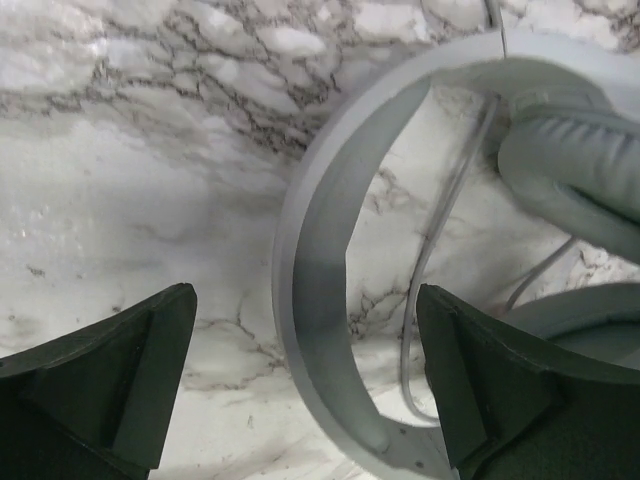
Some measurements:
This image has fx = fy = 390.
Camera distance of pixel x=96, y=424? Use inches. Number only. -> 3.3
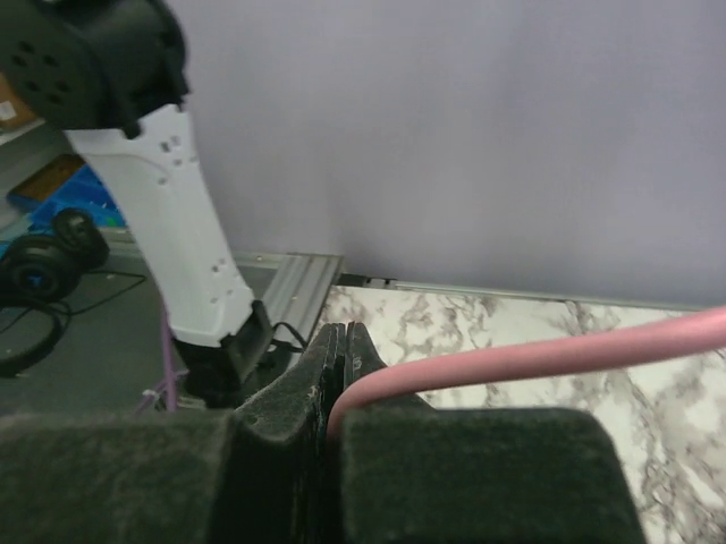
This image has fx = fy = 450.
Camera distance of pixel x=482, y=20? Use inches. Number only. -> 18.5
